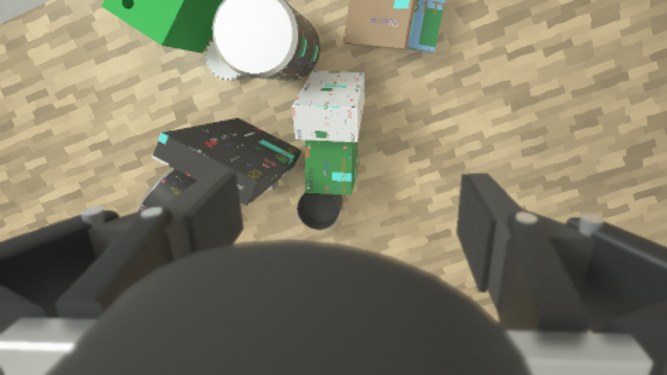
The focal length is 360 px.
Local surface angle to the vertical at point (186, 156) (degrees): 89°
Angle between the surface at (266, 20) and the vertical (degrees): 90°
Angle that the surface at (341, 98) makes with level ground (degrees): 68°
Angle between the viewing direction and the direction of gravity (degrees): 18°
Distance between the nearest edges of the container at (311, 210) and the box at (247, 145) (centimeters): 3 cm
